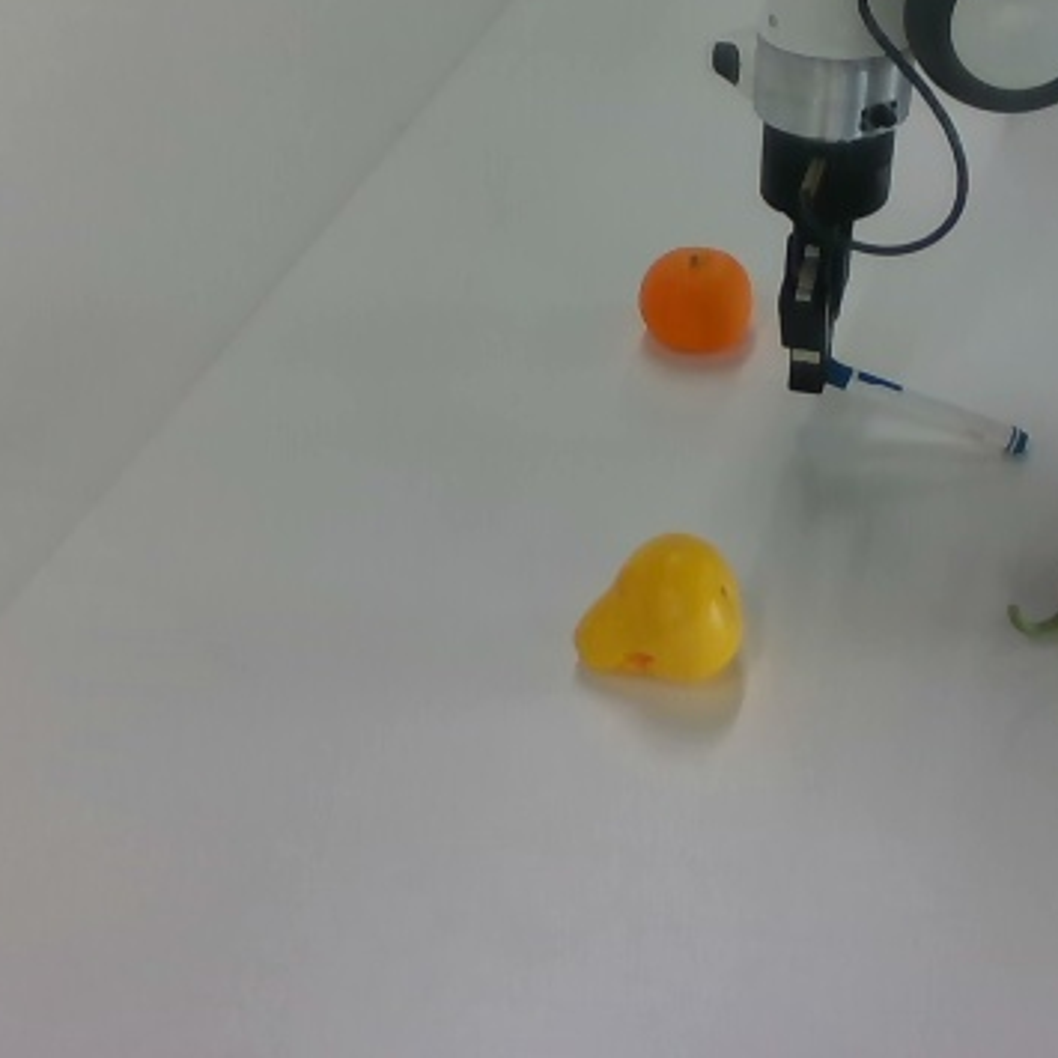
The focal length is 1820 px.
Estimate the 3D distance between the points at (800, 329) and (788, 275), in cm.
3.8
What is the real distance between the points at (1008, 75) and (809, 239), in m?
0.193
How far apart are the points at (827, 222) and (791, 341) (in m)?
0.080
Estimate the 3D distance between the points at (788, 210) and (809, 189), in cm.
2.0
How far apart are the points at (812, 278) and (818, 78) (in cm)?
11.8
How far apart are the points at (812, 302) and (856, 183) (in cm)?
7.0
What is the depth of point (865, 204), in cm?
101.7
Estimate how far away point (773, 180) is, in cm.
102.4
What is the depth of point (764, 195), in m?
1.038
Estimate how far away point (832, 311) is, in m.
1.063
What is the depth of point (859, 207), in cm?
101.6
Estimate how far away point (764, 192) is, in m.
1.037
